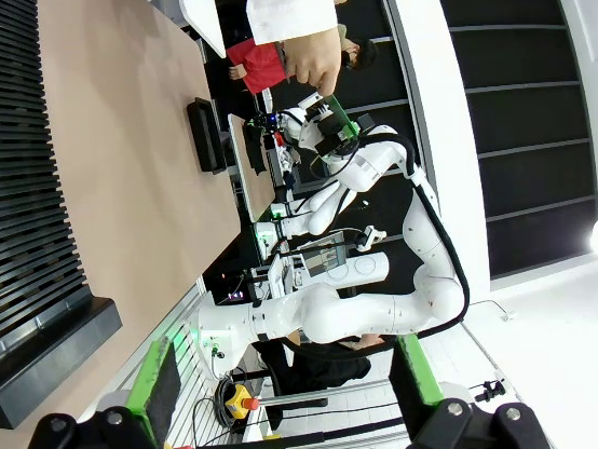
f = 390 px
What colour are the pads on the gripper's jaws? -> Bright green
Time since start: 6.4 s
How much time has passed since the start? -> 6.4 seconds
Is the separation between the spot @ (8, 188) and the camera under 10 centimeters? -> no
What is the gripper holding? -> The gripper isn't holding anything; its jaws are open and empty.
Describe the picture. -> A sideways view of a workspace shows white robot arms beside a tan tabletop with a black slatted object on it, with people nearby and the gripper's green-padded jaws at the edge.
